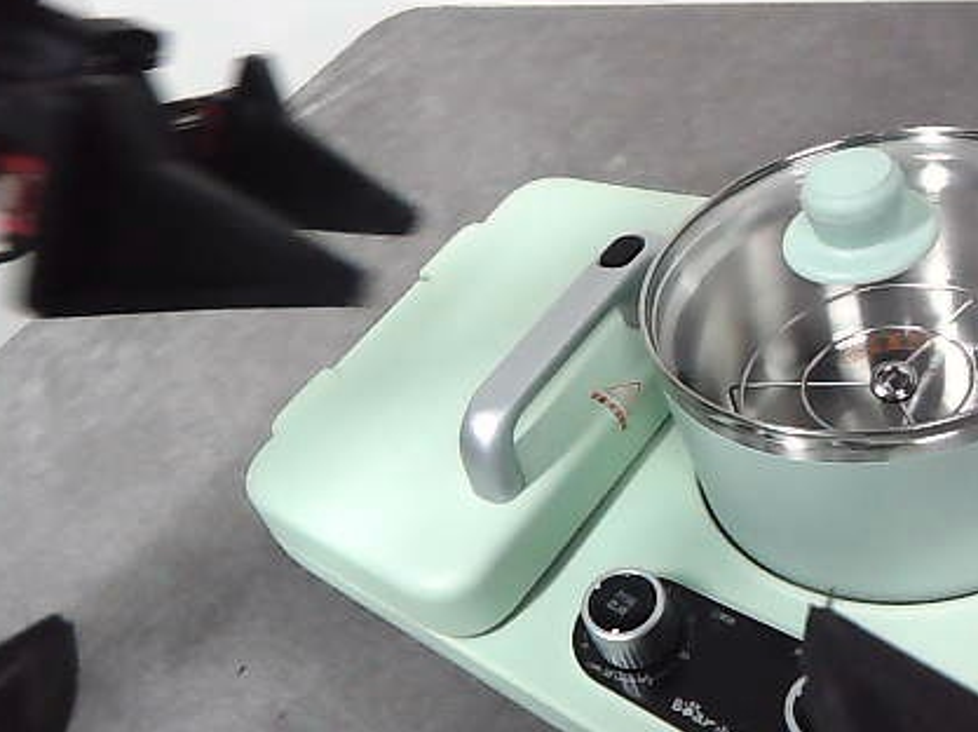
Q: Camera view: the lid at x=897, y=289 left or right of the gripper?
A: Right.
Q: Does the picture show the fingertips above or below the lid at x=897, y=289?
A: Below.
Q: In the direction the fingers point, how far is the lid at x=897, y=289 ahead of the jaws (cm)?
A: 23.5 cm.
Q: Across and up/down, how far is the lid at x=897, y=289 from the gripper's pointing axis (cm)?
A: Right 15.1 cm, down 2.3 cm.
